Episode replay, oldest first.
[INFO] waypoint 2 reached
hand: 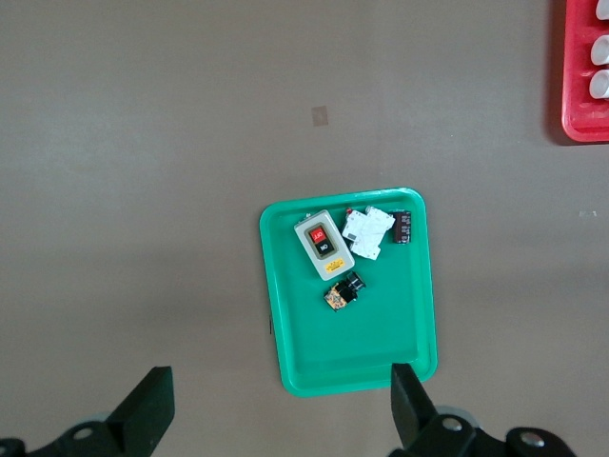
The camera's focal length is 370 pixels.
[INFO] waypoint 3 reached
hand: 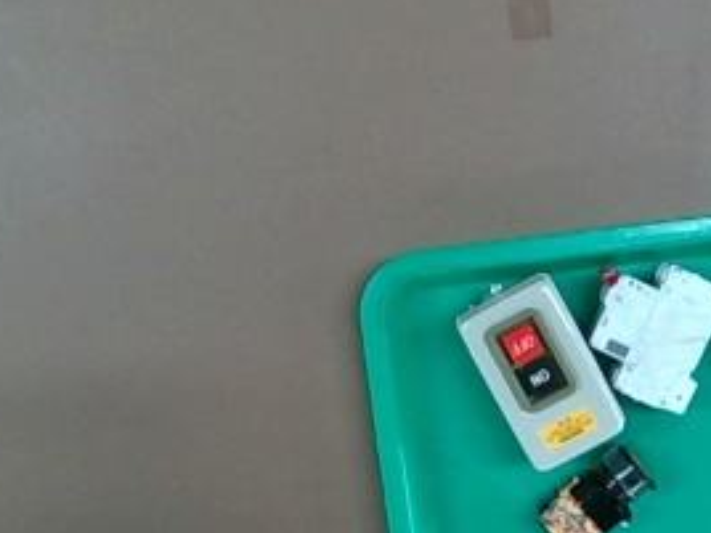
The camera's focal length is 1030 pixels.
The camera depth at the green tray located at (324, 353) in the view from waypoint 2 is 25.2 inches.
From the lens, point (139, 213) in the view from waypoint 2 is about 23.7 inches away.
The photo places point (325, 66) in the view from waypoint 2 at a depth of 22.5 inches.
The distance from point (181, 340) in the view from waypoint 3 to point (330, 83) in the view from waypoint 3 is 6.9 inches.
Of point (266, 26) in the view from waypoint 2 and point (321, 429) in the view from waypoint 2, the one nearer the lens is point (266, 26) in the view from waypoint 2.
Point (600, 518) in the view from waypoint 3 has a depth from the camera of 22.7 inches.
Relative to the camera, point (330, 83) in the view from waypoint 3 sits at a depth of 23.8 inches.
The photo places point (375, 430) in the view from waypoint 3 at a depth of 24.2 inches.
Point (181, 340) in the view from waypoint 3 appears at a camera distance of 24.6 inches.
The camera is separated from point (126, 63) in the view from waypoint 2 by 22.4 inches.
